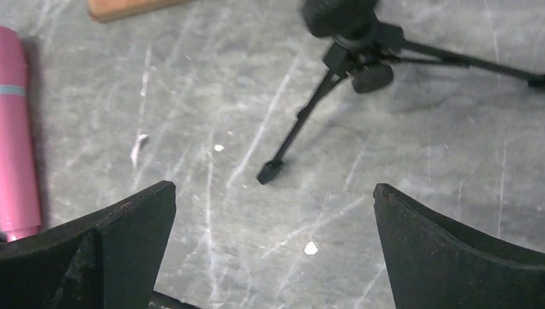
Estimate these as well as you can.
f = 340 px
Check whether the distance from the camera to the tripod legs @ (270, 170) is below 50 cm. yes
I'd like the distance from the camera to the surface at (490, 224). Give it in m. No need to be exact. Roughly 0.20 m.
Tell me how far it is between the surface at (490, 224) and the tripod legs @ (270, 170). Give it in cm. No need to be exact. Roughly 15 cm in a straight line.
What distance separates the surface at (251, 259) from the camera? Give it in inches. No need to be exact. It's 10 in away.
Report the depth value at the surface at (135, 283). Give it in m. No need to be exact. I'd say 0.11 m.
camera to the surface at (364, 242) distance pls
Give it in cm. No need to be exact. The surface at (364, 242) sits about 23 cm away.
